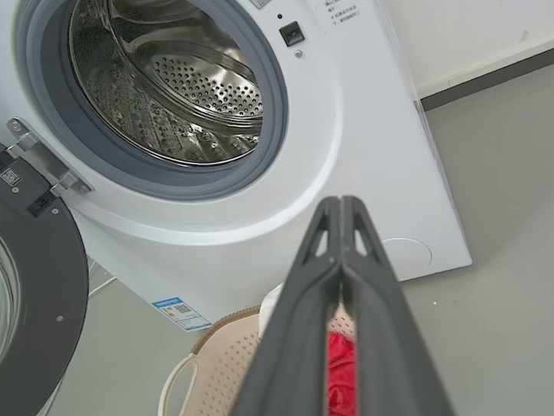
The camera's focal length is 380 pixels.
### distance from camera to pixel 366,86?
42.0 cm

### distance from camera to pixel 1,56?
50.3 cm

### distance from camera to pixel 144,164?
63.6 cm

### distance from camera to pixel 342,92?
43.0 cm

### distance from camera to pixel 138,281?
75.8 cm

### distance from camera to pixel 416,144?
46.1 cm

